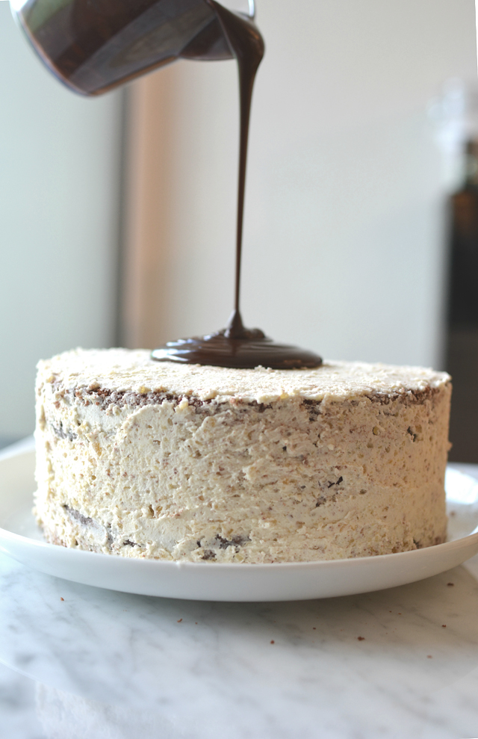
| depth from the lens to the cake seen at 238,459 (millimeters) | 487 |
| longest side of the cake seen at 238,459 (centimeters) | 21 |
